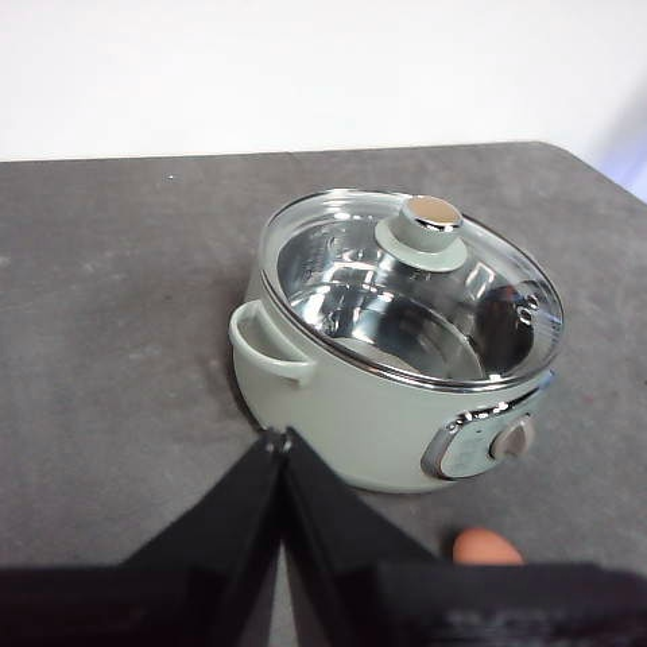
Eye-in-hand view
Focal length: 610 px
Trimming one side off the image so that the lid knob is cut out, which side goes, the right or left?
right
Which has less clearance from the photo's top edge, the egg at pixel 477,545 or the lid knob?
the lid knob
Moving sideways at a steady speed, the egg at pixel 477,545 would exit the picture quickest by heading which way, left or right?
right
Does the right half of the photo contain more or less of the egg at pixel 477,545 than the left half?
more
